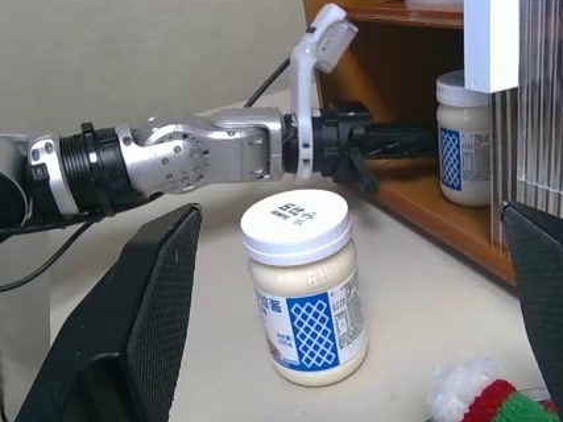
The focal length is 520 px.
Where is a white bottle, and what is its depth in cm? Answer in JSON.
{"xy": [297, 231], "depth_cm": 25.7}
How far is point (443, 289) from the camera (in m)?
0.34
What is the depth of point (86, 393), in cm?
6.6
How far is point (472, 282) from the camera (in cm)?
34.0
